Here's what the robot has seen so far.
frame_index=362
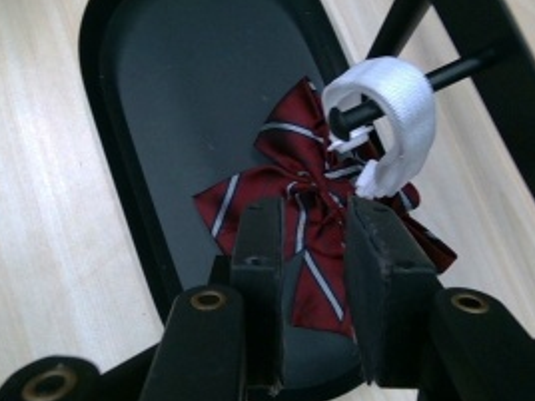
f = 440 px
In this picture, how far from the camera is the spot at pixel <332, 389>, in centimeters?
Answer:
25.9 cm.
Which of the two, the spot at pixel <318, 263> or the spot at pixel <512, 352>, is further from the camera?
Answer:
The spot at pixel <318, 263>.
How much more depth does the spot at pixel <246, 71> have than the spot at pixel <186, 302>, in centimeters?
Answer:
22.1 cm.
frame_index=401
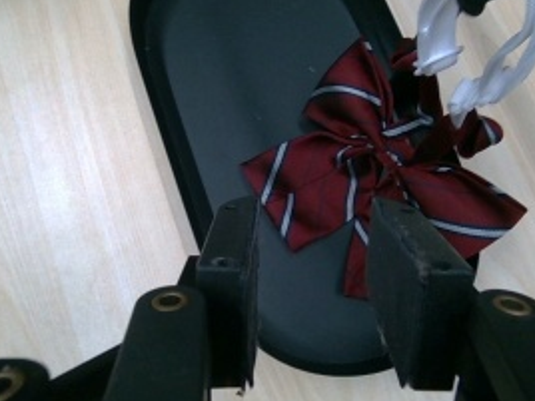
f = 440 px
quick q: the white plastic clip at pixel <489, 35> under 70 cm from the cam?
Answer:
Yes.
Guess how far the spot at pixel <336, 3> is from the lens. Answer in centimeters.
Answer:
29.5 cm.
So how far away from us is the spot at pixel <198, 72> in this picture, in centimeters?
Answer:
28.5 cm.
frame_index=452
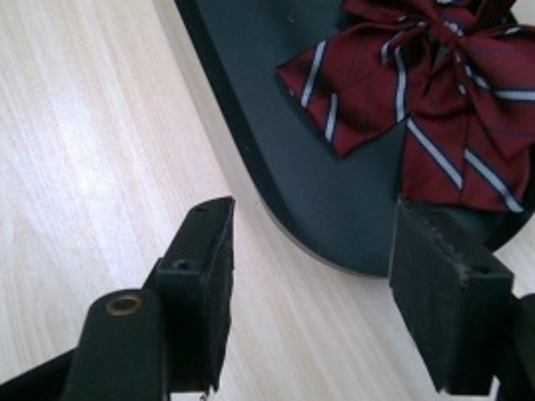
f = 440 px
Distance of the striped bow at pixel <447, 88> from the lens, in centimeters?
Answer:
21.9 cm.
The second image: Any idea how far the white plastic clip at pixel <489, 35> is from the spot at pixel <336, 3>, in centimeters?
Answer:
10.8 cm.
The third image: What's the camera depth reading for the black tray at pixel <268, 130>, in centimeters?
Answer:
24.2 cm.
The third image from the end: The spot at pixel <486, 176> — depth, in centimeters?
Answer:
28.6 cm.
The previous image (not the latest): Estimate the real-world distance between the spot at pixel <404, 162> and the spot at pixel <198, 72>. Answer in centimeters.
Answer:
14.6 cm.
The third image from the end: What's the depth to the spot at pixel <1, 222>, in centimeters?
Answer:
27.8 cm.
